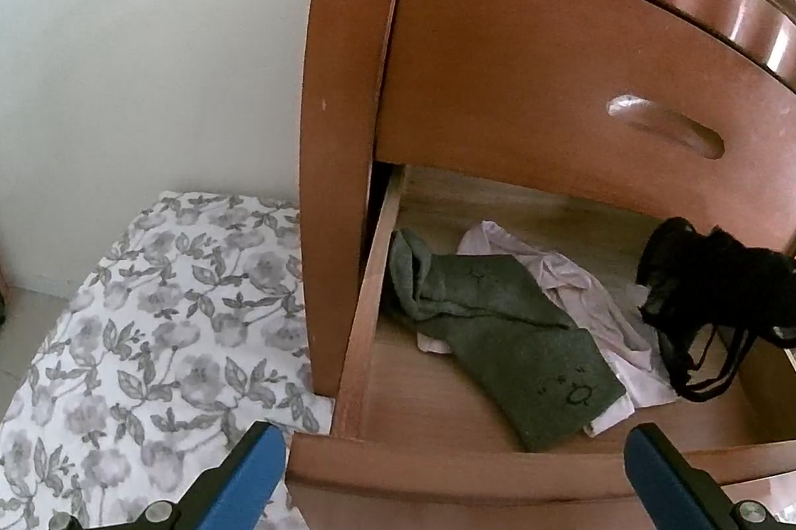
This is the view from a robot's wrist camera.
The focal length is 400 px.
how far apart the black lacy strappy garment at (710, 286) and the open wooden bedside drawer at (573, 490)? About 7.1 in
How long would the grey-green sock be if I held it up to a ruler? About 6.9 in
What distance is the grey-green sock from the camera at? About 10.2 in
